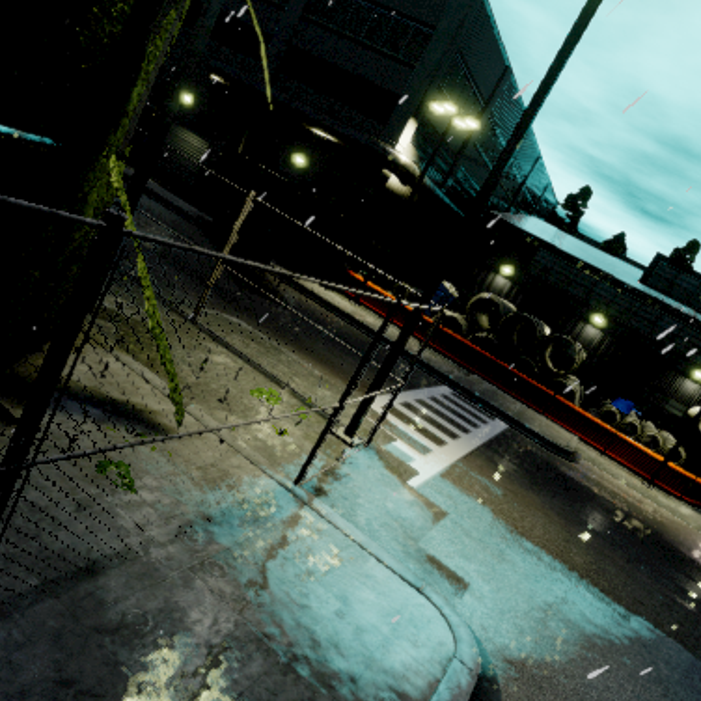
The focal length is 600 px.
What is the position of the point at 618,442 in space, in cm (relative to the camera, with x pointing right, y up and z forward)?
(1156, -408, 2516)

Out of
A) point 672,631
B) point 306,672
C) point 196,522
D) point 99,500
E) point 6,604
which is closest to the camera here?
point 6,604

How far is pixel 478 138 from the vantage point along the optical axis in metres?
37.3

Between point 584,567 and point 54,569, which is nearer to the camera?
point 54,569

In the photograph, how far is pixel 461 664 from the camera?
626cm

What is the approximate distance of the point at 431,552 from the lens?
9078 millimetres

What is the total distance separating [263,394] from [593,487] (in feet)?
43.8

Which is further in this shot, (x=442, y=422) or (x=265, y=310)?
(x=265, y=310)

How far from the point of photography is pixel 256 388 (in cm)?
1107

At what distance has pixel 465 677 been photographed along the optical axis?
6080mm

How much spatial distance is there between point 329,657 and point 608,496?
54.0ft

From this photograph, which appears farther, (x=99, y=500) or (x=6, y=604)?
(x=99, y=500)

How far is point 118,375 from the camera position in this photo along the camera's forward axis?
28.8ft

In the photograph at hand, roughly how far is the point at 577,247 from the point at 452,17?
1777 centimetres

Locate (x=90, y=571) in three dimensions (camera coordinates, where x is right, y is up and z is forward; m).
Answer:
(-2.19, -1.89, 5.00)

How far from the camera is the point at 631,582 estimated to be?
12441 millimetres

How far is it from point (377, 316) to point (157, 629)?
85.1ft

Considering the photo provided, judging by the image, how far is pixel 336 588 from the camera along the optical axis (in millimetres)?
6502

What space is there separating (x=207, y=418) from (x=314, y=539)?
268cm

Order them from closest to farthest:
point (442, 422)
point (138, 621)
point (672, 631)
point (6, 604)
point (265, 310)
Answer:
point (6, 604)
point (138, 621)
point (672, 631)
point (442, 422)
point (265, 310)

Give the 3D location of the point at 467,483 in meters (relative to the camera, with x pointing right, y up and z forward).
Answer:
(2.62, -3.03, 13.08)

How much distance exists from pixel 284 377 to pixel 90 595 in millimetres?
8528

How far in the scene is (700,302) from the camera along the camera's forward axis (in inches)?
1357
